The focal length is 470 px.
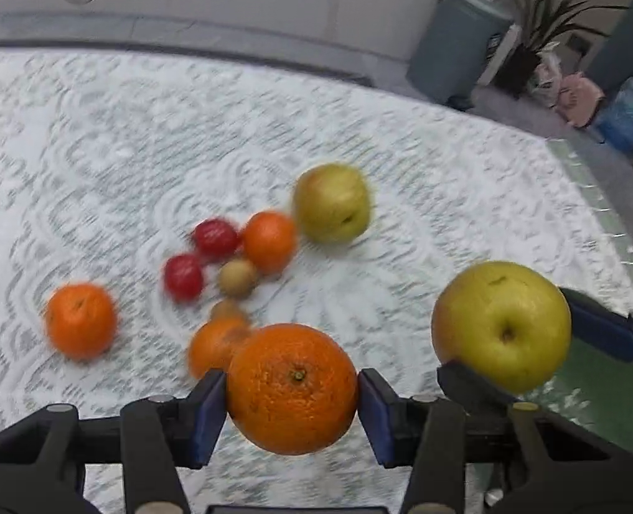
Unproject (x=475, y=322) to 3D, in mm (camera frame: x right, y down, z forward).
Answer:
(62, 25, 172)

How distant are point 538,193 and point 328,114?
0.974 ft

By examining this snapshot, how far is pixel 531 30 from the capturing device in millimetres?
1689

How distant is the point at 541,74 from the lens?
183.9cm

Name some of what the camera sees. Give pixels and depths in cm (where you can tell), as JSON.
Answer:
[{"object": "water jug", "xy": [631, 109]}, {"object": "grey bin", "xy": [460, 35], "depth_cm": 137.8}]

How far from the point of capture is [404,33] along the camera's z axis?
157.0 cm

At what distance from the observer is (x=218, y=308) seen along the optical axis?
0.961ft

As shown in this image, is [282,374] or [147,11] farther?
[147,11]

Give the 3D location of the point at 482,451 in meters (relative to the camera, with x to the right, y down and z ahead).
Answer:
(0.038, 0.043, 0.093)

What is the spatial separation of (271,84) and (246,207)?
0.674 feet

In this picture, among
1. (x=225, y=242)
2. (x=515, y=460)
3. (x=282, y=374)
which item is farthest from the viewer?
(x=225, y=242)

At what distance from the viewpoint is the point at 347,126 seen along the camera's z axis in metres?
0.505

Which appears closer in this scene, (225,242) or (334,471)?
(334,471)

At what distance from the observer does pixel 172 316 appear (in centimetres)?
30.1

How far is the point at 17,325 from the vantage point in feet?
0.841

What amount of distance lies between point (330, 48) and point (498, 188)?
1240 mm

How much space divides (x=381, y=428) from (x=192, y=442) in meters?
0.048

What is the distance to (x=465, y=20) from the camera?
1.333 metres
